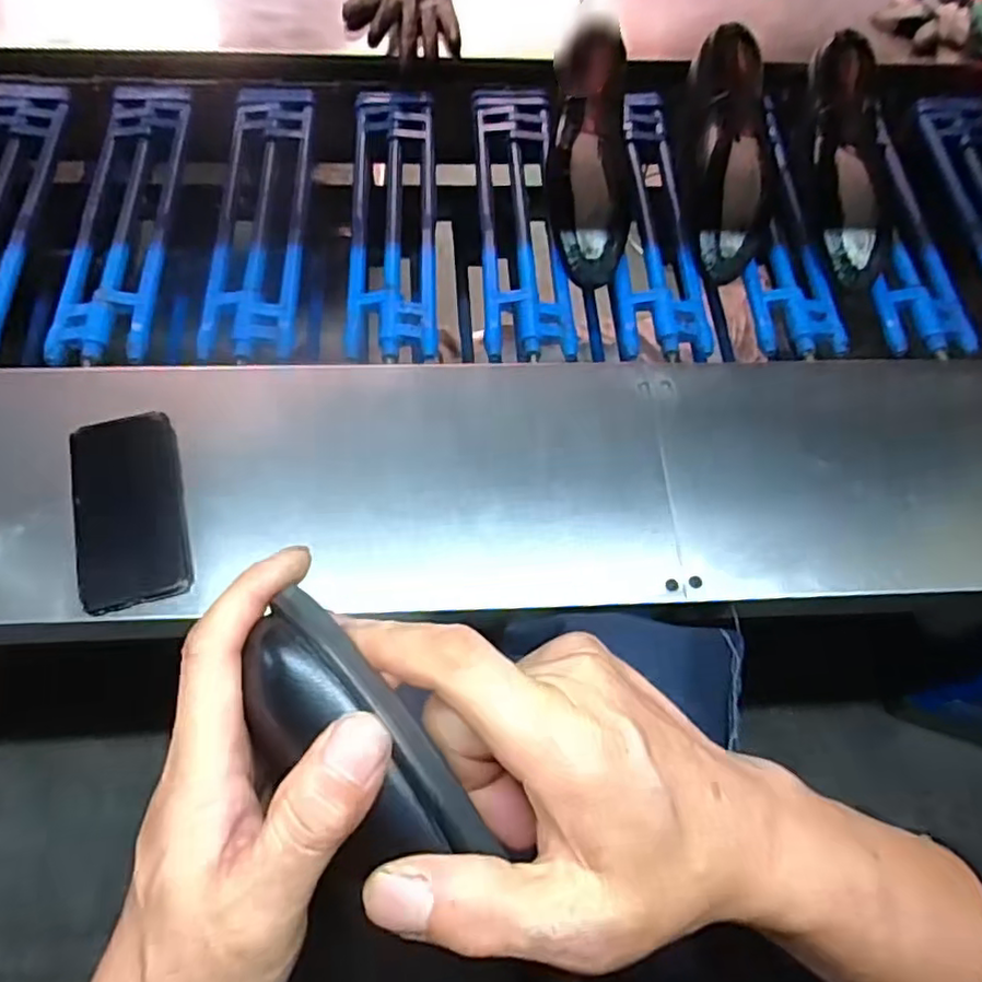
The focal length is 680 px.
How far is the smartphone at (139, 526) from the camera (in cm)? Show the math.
Opposite edges: (116, 419), (138, 605)
True size across the view ≈ 14.9 cm
Apparent size = √((138 − 116)² + (605 − 419)²) = 187 px
Depth = focal length × true size ÷ apparent size = 680 × 14.9 ÷ 187 = 54.2 cm
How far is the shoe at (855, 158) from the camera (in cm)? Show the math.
Opposite edges: (836, 32), (860, 287)
True size across the view ≈ 31.0 cm
Apparent size = √((860 − 836)² + (287 − 32)²) = 256 px
Depth = focal length × true size ÷ apparent size = 680 × 31.0 ÷ 256 = 82.3 cm
